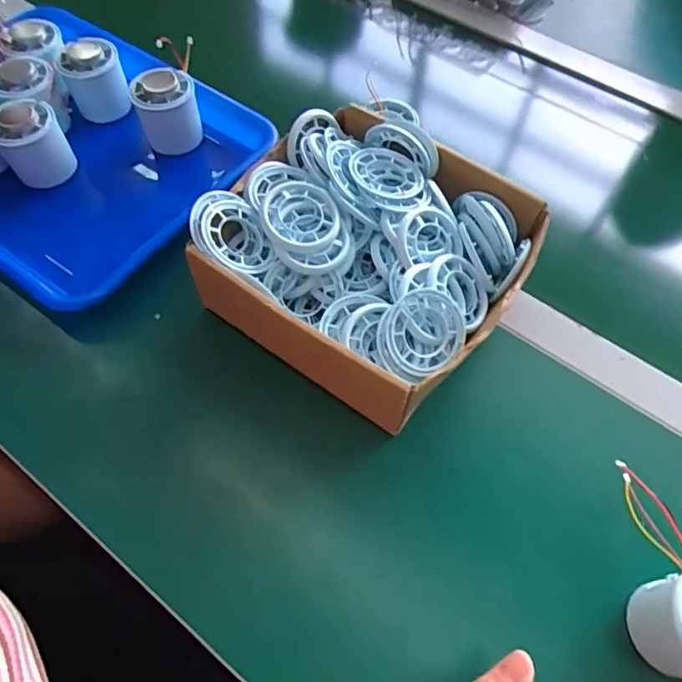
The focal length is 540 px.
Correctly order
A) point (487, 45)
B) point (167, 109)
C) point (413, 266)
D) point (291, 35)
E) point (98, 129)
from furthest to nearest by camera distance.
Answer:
point (291, 35), point (487, 45), point (98, 129), point (167, 109), point (413, 266)

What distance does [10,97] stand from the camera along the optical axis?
45.2cm

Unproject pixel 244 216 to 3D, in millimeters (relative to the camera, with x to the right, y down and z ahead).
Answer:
(-70, -90, 389)

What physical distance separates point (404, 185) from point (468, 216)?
0.054m

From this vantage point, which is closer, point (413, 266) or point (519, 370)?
point (413, 266)

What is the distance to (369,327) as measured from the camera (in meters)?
0.368

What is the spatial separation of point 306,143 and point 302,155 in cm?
1.2

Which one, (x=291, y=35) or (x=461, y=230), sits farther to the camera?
(x=291, y=35)

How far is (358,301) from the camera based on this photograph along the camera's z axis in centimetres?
37.7

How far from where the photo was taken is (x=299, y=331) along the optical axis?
0.342m

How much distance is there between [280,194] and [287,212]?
1.4cm

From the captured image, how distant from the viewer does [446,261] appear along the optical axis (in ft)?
1.237

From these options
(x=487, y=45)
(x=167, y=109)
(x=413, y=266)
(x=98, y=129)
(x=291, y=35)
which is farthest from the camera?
(x=291, y=35)

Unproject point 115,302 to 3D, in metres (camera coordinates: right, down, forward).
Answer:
(-0.173, -0.029, 0.413)

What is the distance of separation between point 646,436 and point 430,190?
24.0cm

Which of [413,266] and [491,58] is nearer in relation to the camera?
[413,266]

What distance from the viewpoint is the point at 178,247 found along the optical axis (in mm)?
401

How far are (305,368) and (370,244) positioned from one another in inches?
4.22

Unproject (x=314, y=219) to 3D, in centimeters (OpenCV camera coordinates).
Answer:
(-1.9, -8.8, 39.0)

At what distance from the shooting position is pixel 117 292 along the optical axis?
0.413 m

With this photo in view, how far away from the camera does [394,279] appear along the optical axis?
0.380 metres

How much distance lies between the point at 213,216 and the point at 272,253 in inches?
1.92

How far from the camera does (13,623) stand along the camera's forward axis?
0.285 meters
